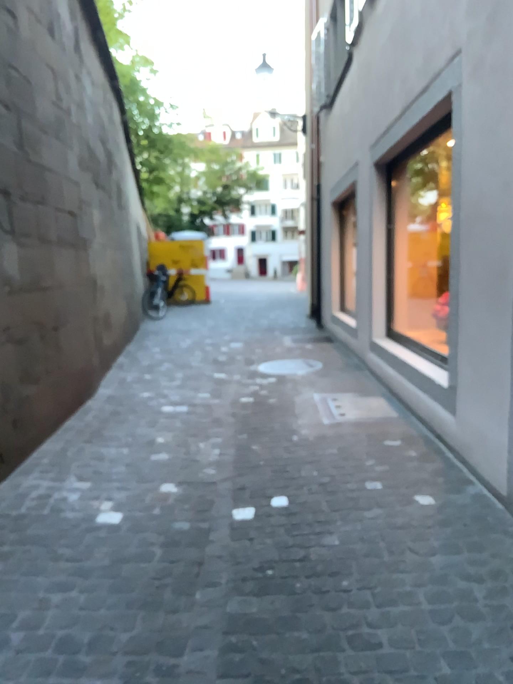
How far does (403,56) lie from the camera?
4148 mm

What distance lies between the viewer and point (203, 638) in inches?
74.3

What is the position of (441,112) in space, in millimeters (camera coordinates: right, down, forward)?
(1126, -1350, 3512)

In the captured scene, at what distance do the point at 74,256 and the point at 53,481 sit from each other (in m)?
2.28

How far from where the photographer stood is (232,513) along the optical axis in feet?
9.08

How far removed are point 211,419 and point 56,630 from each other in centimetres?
244

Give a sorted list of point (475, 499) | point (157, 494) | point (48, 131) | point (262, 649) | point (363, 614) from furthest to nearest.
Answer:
point (48, 131), point (157, 494), point (475, 499), point (363, 614), point (262, 649)

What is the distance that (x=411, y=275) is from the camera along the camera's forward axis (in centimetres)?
464

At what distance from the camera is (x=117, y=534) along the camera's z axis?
2576mm

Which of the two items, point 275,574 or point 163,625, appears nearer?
point 163,625

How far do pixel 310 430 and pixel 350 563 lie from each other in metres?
1.72

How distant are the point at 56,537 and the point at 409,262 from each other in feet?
10.9

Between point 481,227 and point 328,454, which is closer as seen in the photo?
point 481,227

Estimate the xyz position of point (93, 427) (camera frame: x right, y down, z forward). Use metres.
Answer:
(-1.14, 0.65, 4.06)

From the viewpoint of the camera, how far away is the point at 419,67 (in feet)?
12.2

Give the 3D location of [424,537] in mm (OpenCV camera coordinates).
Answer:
(709, 848, 2422)

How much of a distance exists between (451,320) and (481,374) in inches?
14.9

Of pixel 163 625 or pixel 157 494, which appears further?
pixel 157 494

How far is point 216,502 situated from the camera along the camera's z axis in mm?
2896

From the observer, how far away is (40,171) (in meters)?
4.13

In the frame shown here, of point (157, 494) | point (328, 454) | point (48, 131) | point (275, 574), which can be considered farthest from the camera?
point (48, 131)

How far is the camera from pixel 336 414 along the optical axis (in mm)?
4301

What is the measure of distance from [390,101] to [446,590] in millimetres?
3780
